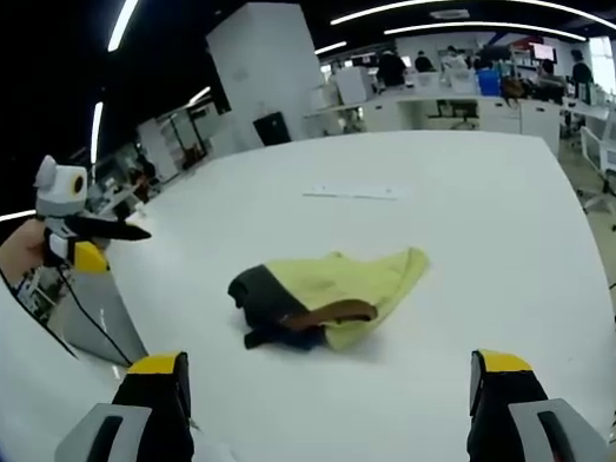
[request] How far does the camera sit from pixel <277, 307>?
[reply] 0.297 m.
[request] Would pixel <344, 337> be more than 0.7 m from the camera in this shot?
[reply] No.
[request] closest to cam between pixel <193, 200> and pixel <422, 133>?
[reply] Pixel <422, 133>.
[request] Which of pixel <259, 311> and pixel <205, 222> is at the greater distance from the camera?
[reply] Pixel <205, 222>.
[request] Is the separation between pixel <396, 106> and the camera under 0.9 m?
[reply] No.
